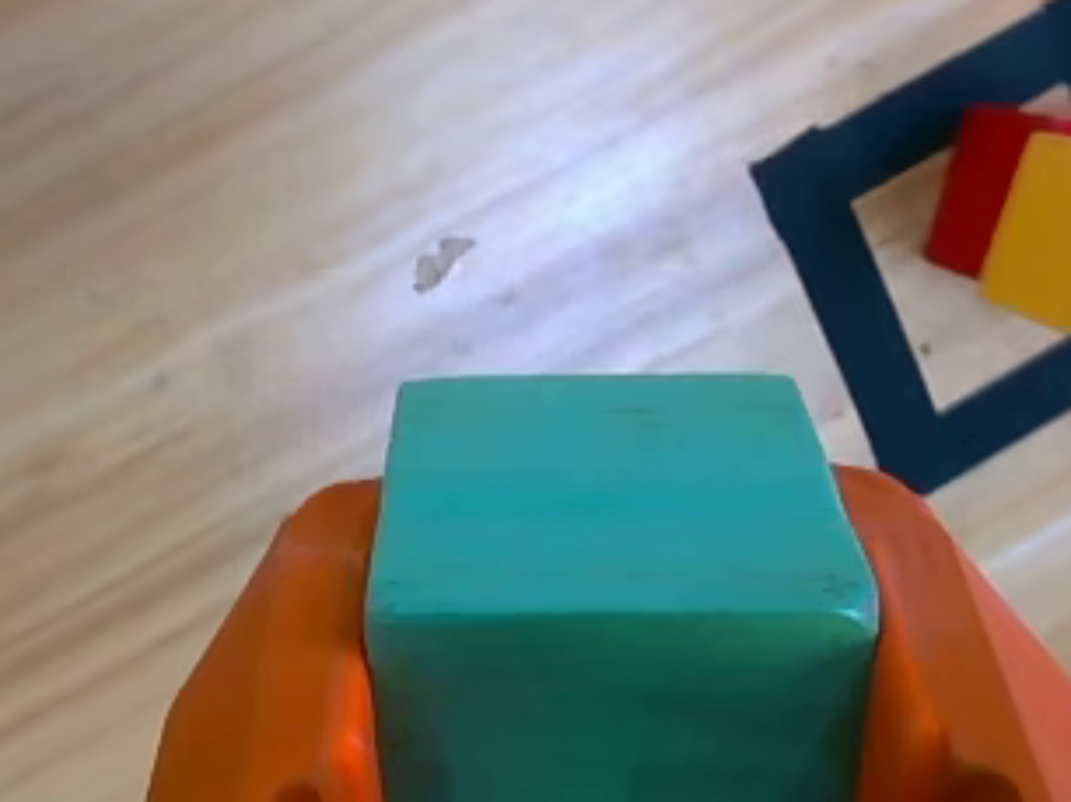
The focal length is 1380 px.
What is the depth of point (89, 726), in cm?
34.4
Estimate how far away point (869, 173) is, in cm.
34.0
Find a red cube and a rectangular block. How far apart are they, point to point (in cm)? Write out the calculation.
Red cube: pixel (992, 138), depth: about 32.6 cm
Rectangular block: pixel (621, 579), depth: about 11.4 cm
Difference across the image: about 13.5 cm
Depth difference = 32.6 - 11.4 = 21.2 cm
Distance = sqrt(difference across the image^2 + depth difference^2) = sqrt(13.5^2 + 21.2^2) = 25.1 cm
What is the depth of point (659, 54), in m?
0.322
